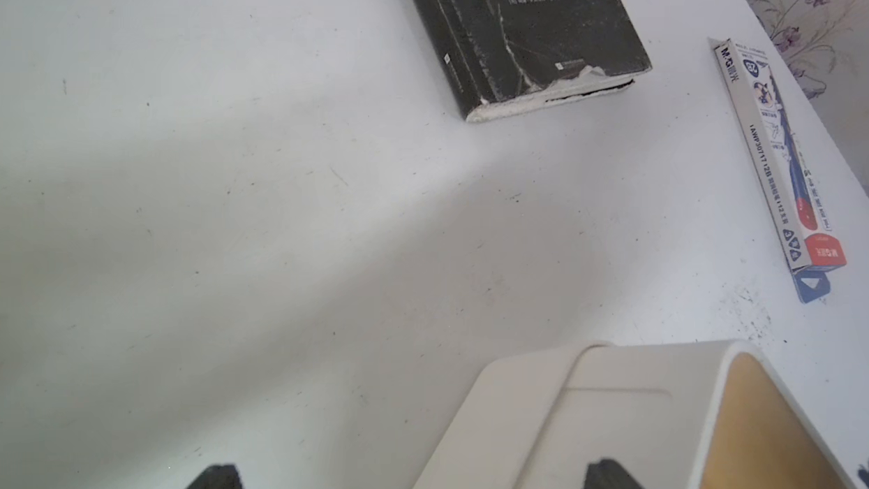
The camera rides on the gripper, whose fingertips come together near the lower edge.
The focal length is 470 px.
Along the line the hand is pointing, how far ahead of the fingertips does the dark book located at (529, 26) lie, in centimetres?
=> 22.8
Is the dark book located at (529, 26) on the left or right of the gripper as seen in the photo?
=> right
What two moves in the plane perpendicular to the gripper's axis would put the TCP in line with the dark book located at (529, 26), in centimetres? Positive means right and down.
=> (6.6, -5.8)
